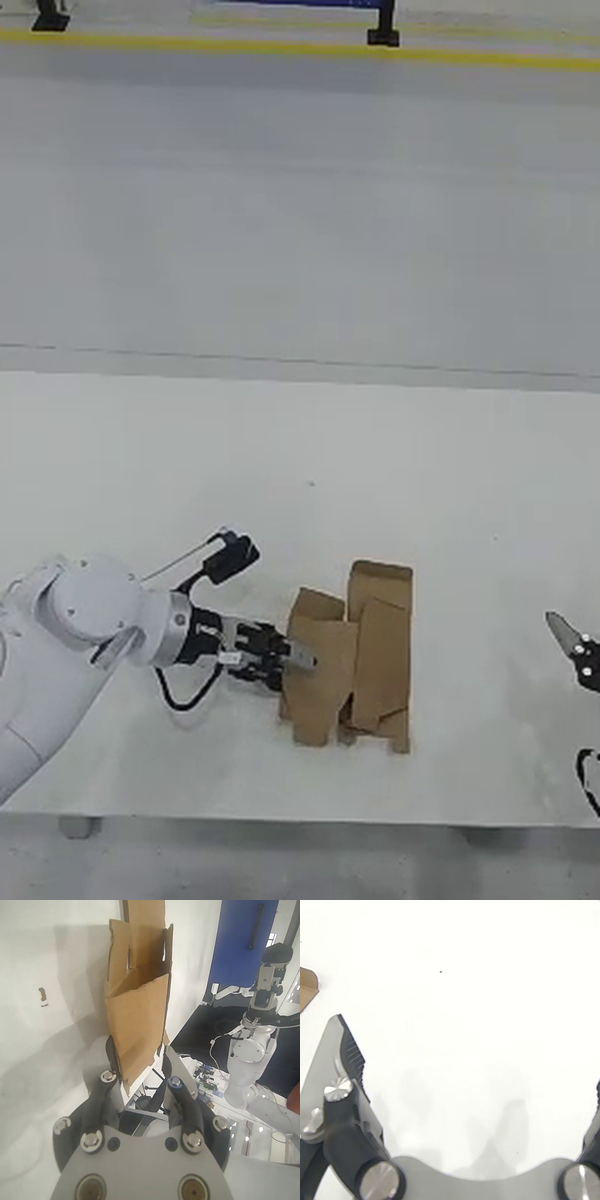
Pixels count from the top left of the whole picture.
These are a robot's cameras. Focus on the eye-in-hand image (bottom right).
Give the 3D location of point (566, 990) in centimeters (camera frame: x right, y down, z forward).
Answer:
(14.6, -7.2, 32.0)

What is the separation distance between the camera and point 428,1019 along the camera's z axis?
0.951 ft

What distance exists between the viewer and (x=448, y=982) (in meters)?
0.314

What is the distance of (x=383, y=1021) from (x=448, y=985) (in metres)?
0.084

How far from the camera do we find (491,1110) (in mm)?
252

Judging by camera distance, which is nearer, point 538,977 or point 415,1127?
point 415,1127

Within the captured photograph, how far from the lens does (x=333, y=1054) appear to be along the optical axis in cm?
9.9

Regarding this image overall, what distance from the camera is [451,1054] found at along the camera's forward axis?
0.898ft

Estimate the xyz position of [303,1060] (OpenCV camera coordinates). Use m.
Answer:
(-0.129, 0.009, 0.263)

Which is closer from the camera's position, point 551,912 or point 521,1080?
point 521,1080

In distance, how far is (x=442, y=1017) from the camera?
292 millimetres

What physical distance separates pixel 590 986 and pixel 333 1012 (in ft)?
0.990

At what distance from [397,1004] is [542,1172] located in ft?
0.831

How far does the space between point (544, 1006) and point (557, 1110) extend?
0.380ft

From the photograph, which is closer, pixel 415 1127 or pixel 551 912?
pixel 415 1127

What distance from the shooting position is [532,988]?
0.318 m

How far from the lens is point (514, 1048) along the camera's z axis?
28.1 centimetres

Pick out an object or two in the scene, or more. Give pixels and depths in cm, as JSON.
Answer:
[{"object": "white table", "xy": [446, 935], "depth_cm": 35.0}]
